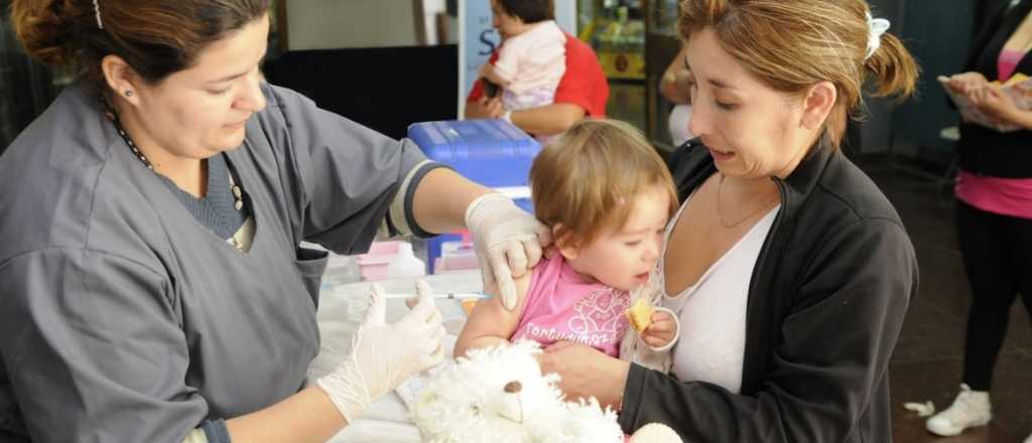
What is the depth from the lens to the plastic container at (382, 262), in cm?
252.7
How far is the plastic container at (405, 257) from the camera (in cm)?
253.1
